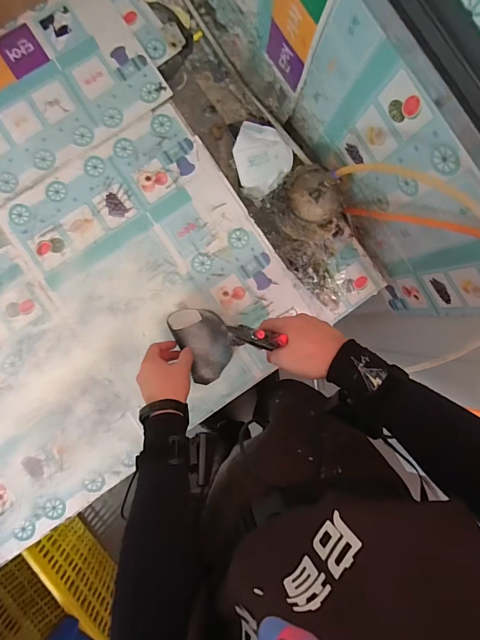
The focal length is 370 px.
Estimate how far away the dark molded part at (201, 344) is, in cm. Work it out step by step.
Edges: (182, 309), (216, 380)
Actual size ≈ 14.4 cm
Size in the image = √((216 - 182)² + (380 - 309)²) = 79 px
Distance = focal length · actual size / size in the image = 370 · 14.4 / 79 = 67.4 cm
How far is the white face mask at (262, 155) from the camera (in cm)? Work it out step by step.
Edges: (260, 124), (260, 198)
Actual size ≈ 14.0 cm
Size in the image = 198 - 124 = 74 px
Distance = focal length · actual size / size in the image = 370 · 14.0 / 74 = 70.0 cm
